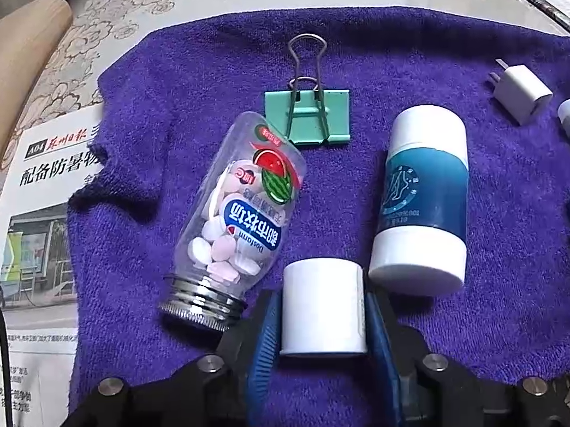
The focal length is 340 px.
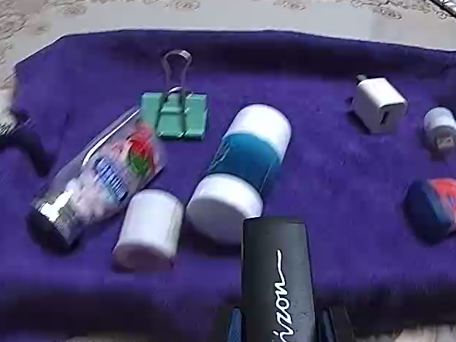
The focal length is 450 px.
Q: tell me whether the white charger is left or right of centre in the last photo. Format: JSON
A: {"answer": "right"}
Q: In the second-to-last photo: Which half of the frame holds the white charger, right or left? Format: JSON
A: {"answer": "right"}
